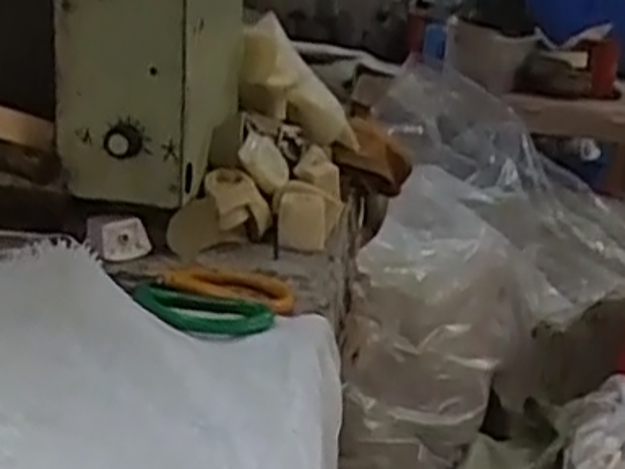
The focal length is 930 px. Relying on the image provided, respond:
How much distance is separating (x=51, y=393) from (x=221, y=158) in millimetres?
302

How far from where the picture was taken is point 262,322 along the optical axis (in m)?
0.60

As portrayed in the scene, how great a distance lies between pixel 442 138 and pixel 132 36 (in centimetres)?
81.8

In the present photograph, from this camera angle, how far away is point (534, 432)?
1.24 m

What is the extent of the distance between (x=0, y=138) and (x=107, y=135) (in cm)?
8.5

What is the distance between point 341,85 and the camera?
1.46 meters

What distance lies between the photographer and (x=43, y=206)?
0.75m

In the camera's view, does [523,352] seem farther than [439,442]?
Yes

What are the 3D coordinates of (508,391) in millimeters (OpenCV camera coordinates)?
(284, 228, 1334)

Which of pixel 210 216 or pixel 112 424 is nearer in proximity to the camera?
pixel 112 424

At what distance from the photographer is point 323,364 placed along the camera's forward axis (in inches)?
22.27

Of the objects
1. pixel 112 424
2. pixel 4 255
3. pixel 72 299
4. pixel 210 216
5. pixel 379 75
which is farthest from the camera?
pixel 379 75

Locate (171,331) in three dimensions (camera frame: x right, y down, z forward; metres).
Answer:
(-0.087, 0.060, 0.575)

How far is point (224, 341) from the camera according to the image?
22.96 inches

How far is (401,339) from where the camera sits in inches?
44.96

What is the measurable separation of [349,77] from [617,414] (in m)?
0.65

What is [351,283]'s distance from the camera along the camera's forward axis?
85.3 centimetres

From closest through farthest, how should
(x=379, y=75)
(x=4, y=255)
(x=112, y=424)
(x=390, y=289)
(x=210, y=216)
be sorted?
(x=112, y=424) → (x=4, y=255) → (x=210, y=216) → (x=390, y=289) → (x=379, y=75)

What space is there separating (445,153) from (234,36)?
0.67 meters

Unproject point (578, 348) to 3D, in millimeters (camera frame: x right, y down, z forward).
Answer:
(384, 164, 1328)

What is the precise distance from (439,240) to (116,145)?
57.5 centimetres

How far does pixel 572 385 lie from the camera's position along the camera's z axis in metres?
1.34
